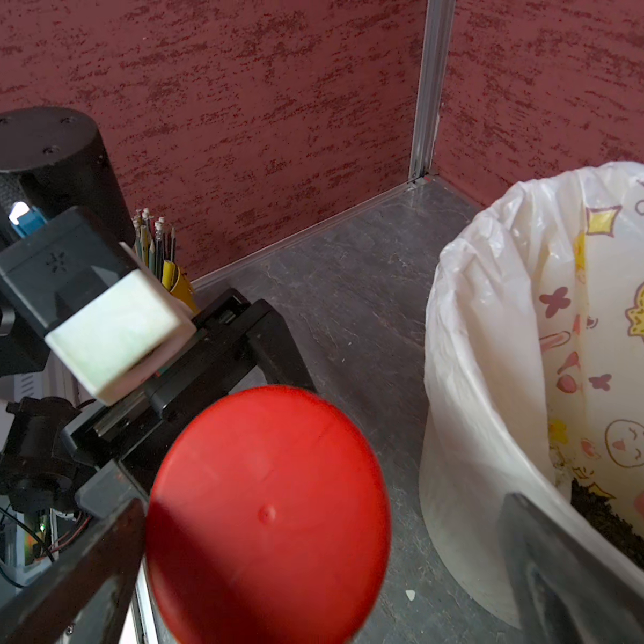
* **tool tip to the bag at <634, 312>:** 28.7 cm
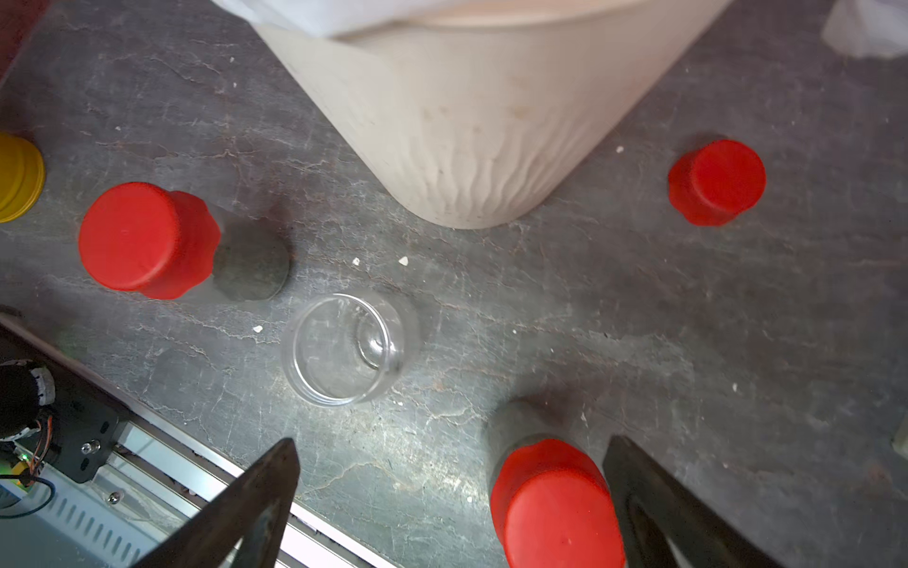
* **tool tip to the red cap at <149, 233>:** 22.2 cm
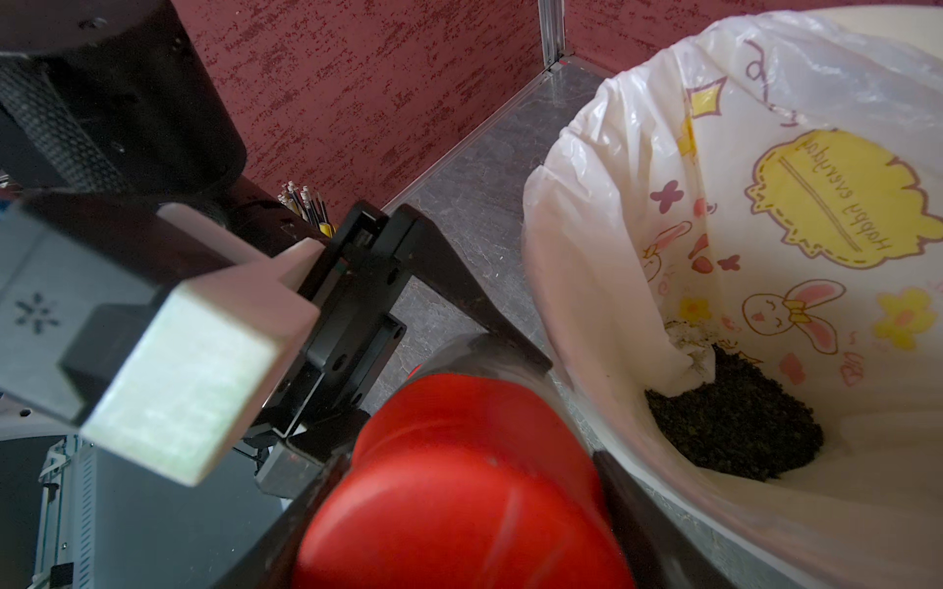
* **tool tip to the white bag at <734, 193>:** 25.3 cm
